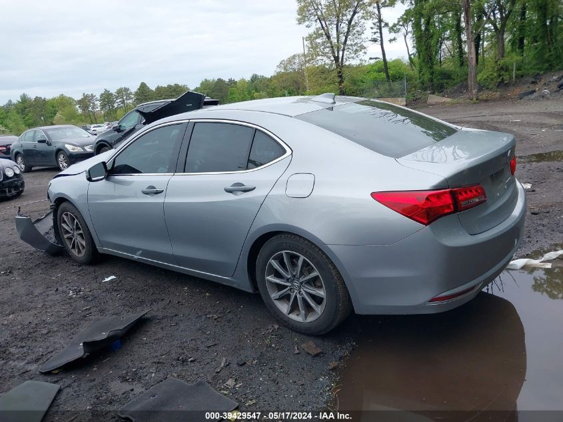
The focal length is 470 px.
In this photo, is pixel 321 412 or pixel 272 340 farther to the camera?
pixel 272 340

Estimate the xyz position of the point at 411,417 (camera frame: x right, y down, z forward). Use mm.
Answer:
(723, 1146, 2615)

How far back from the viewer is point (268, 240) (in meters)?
3.50

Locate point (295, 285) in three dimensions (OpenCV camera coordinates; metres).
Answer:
(0.10, 0.54, 3.43)

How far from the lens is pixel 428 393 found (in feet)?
9.14

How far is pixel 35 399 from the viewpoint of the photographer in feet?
10.0

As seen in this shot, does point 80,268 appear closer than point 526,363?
No

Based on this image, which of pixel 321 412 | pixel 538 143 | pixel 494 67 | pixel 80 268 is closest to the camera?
pixel 321 412

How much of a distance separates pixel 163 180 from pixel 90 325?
140 centimetres

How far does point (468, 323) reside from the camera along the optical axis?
3484 millimetres

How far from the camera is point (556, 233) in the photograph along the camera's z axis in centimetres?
488

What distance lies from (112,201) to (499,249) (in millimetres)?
3538

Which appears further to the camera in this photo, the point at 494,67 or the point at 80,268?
the point at 494,67

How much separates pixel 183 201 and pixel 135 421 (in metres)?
1.82

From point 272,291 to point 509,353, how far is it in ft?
5.51

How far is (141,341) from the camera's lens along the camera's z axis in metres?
3.70

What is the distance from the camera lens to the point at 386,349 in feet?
10.7

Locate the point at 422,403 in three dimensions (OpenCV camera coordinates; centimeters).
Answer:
(81, 111, 271)

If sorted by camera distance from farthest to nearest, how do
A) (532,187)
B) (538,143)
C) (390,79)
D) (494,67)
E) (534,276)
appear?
(390,79) > (494,67) > (538,143) > (532,187) > (534,276)

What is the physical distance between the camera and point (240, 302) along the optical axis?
4.21 metres

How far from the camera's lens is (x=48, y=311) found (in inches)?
174

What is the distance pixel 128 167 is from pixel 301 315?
2.42 meters

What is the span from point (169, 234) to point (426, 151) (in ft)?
7.56
